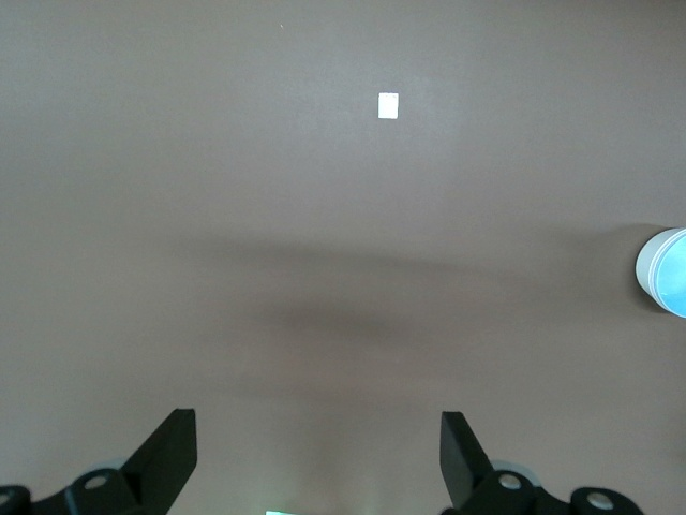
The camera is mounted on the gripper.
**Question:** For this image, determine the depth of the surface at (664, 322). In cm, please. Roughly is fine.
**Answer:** 60 cm

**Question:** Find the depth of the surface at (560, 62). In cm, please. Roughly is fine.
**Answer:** 52 cm

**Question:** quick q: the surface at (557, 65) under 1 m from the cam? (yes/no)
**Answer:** yes

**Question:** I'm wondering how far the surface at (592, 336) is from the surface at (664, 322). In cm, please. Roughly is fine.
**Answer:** 10 cm

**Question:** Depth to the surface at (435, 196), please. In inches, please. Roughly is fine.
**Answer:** 22 in

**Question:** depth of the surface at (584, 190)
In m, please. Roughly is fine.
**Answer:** 0.56 m

